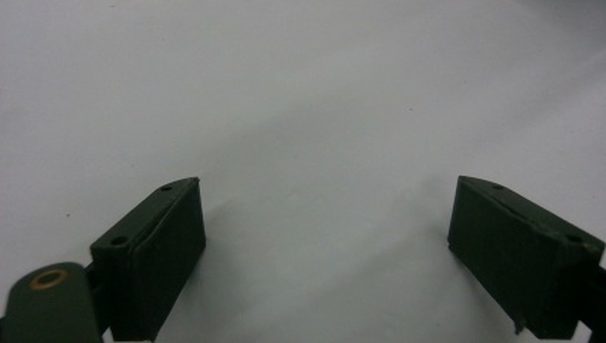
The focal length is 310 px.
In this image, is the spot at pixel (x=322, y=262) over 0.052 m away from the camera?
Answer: Yes.
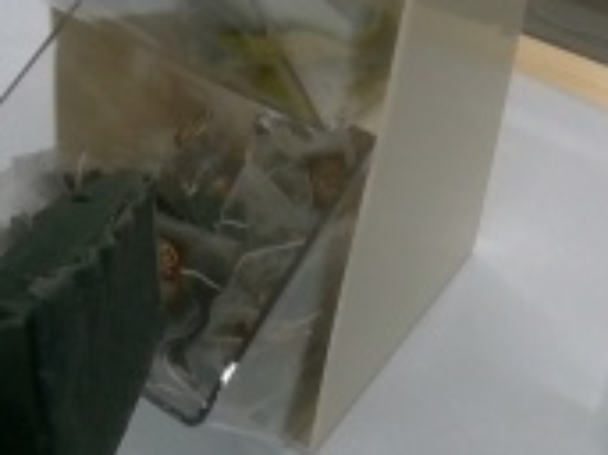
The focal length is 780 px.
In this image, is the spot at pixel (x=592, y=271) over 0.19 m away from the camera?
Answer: Yes.
